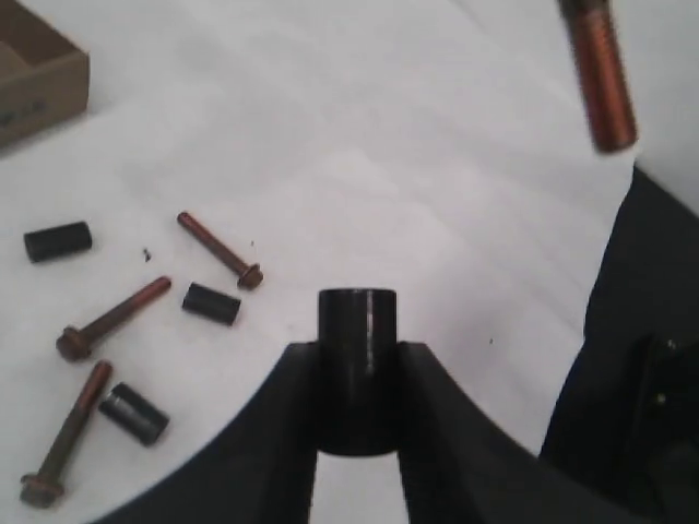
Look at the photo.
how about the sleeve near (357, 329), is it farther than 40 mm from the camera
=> Yes.
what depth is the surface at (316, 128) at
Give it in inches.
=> 19.2 in.
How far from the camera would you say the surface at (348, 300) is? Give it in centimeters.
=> 10.9 cm.
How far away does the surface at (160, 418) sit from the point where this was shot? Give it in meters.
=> 0.287 m.
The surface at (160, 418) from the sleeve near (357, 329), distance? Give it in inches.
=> 8.7 in.
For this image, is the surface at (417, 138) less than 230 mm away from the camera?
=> No.
